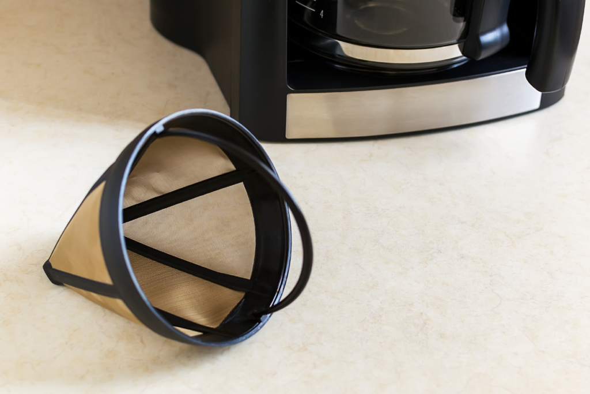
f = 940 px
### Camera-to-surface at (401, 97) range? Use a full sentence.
The surface at (401, 97) has a depth from the camera of 56.2 centimetres.

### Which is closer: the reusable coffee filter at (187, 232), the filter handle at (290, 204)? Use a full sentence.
Of the reusable coffee filter at (187, 232) and the filter handle at (290, 204), the camera is closer to the filter handle.

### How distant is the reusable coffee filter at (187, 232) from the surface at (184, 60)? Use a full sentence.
The straight-line distance between the surface at (184, 60) and the reusable coffee filter at (187, 232) is 20.4 centimetres.

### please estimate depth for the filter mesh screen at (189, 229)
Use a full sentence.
Along the camera's viewing axis, the filter mesh screen at (189, 229) is 46.6 centimetres out.

